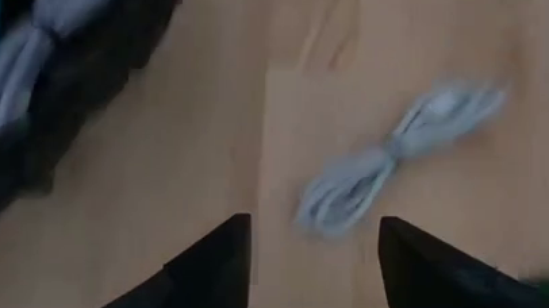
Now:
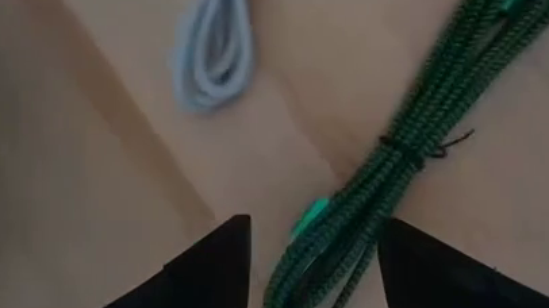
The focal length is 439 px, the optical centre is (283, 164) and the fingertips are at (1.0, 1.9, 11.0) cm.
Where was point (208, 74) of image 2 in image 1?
[328, 213]
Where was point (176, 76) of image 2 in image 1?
[308, 201]
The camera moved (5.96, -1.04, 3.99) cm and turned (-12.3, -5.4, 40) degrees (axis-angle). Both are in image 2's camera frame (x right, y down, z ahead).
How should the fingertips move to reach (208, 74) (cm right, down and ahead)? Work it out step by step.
Same point in image 1: (328, 213)
Lens distortion: small
Corrected for the turn = (328, 213) rotated by (12.3, 5.4, -40) degrees = (357, 70)
Parallax in x = 357 - 208 = 149 px
Pixels from centre = 357 - 283 = 74 px
Depth = (focal length · move right - pixels from centre · move ahead) / parallax = (439 · 5.96 - 74 · 3.99) / 149 = (2616.44 - 295.26) / 149 = 2321.18 / 149 = 15.6 cm
Right of the camera = (x - centre x) · depth / focal length = (208 - 283) · 15.6 / 439 = -2.7 cm
Down from the camera = (y - centre y) · depth / focal length = (74 - 164) · 15.6 / 439 = -3.2 cm
Offset = (right, down, depth) - fingertips = (-2.7, -3.2, 15.6) - (1.0, 1.9, 11.0) = (-3.7, -5.1, 4.6) cm
Would the fingertips close on that exact spot? no
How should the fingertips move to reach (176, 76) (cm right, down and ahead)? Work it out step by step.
Same point in image 1: (308, 201)
Lens distortion: small
Corrected for the turn = (308, 201) rotated by (12.3, 5.4, -40) degrees = (333, 74)
Parallax in x = 333 - 176 = 157 px
Pixels from centre = 333 - 283 = 50 px
Depth = (focal length · move right - pixels from centre · move ahead) / parallax = (439 · 5.96 - 50 · 3.99) / 157 = (2616.44 - 199.5) / 157 = 2416.94 / 157 = 15.4 cm
Right of the camera = (x - centre x) · depth / focal length = (176 - 283) · 15.4 / 439 = -3.8 cm
Down from the camera = (y - centre y) · depth / focal length = (76 - 164) · 15.4 / 439 = -3.1 cm
Offset = (right, down, depth) - fingertips = (-3.8, -3.1, 15.4) - (1.0, 1.9, 11.0) = (-4.8, -5.0, 4.4) cm
Would the fingertips close on that exact spot? no
